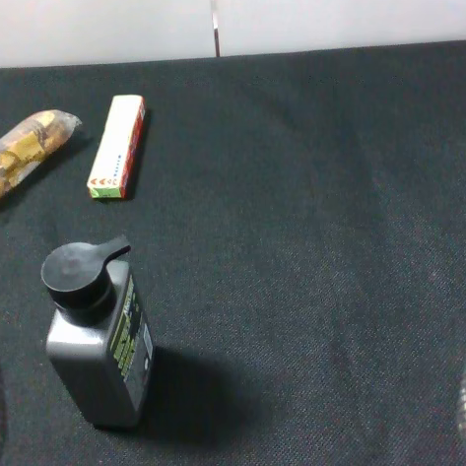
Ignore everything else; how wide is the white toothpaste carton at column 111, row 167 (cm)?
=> 3.2
